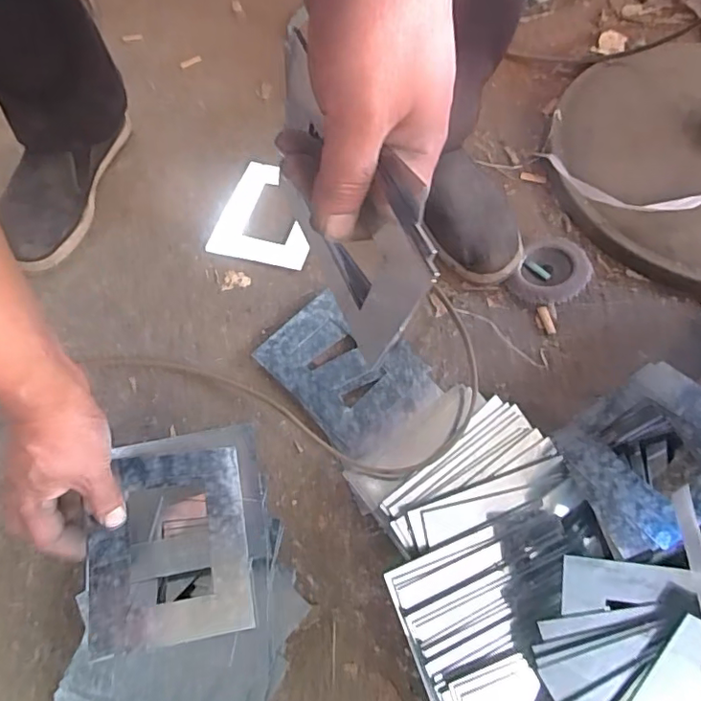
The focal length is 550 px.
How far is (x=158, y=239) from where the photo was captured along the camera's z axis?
0.676m

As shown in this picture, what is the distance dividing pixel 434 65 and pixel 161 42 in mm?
822

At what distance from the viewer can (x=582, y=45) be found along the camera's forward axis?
0.812 metres

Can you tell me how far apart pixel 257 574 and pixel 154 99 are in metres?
0.692

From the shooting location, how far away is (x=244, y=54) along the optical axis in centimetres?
84.2

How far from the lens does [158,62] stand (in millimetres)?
847

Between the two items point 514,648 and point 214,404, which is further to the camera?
point 214,404

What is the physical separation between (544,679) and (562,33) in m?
0.886

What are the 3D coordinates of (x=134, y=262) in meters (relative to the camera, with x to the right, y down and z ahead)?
(-0.263, -0.107, 0.670)

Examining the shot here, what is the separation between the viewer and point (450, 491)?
19.09 inches

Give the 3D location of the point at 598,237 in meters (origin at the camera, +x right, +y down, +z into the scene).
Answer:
(0.294, -0.134, 0.652)

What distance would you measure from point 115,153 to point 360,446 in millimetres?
530

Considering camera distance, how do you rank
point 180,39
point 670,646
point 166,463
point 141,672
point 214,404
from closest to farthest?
point 670,646 → point 141,672 → point 166,463 → point 214,404 → point 180,39

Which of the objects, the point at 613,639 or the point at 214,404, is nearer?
the point at 613,639

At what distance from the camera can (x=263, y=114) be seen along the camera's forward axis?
0.795m

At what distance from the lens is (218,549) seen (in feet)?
1.489

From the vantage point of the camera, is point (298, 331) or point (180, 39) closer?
point (298, 331)

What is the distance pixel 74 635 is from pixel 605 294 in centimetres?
64.5

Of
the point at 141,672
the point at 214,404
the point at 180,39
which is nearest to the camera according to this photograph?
the point at 141,672

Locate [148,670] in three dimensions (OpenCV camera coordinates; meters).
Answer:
(-0.152, 0.242, 0.415)

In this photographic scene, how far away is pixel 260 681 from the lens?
429mm

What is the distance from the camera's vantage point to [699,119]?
2.198 ft

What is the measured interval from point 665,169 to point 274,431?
541 millimetres
